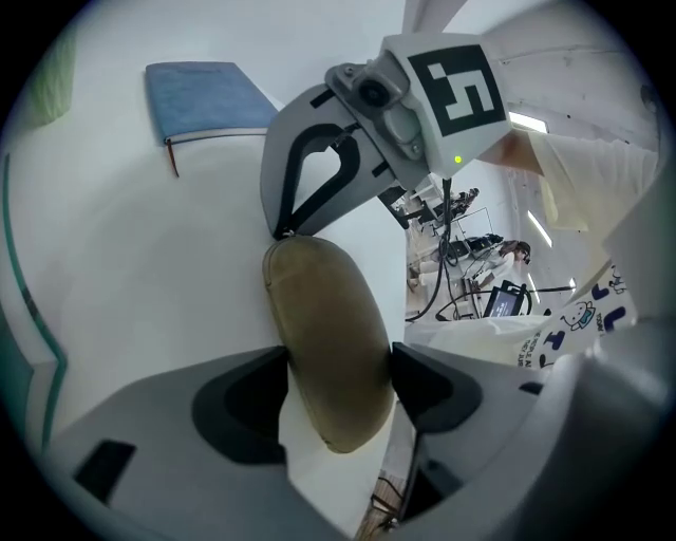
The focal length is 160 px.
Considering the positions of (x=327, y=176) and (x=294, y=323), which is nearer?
(x=294, y=323)

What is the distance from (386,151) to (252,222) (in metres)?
0.120

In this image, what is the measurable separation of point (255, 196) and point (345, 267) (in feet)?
0.357

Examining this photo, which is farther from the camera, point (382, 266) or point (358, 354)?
point (382, 266)

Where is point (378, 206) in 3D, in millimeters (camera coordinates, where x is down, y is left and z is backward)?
(-133, -83, -312)

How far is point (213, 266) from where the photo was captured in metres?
0.098

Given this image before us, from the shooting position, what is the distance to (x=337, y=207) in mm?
123

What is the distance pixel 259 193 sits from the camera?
133mm

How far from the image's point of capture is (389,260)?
11.63 inches

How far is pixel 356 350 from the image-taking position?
8.6 centimetres

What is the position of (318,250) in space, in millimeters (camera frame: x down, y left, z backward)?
(-13, 13, -102)

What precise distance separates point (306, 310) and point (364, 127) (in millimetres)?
125

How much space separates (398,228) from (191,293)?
15.48 inches

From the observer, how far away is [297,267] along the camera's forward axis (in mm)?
96

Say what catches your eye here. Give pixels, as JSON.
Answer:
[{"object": "glasses case", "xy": [329, 350]}]

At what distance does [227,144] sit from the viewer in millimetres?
114

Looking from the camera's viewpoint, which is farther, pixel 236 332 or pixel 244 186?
pixel 244 186

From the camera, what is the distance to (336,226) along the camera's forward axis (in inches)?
8.12
